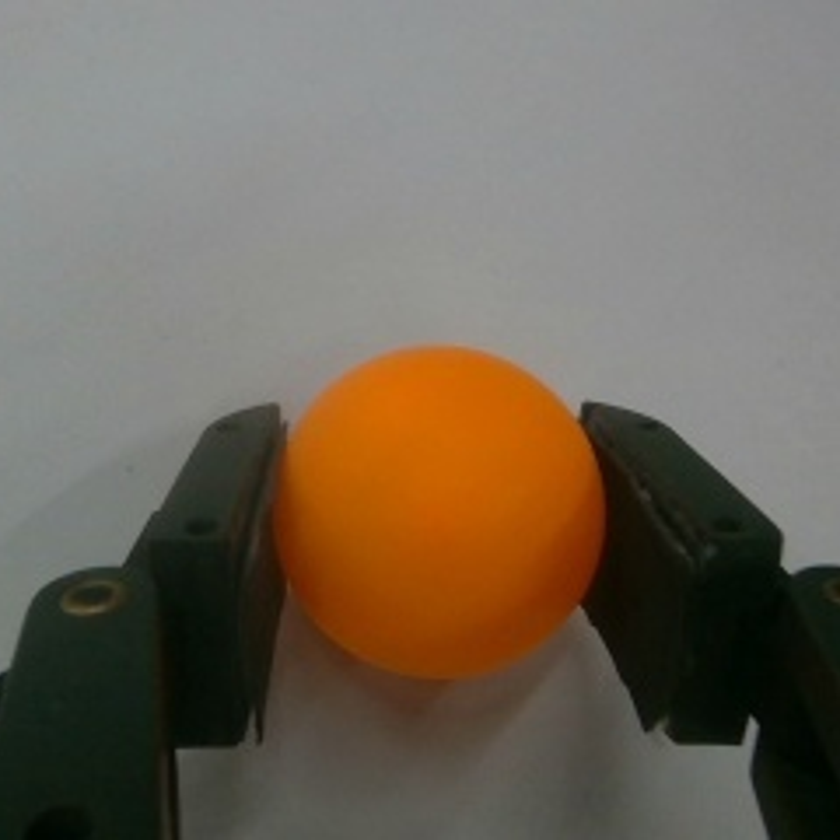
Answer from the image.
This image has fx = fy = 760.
Please work out how wide the smooth orange ball is. Measure in inches.

approx. 1.3 inches

I'd like the distance from the camera to the smooth orange ball. Measure in inches.

approx. 2.6 inches

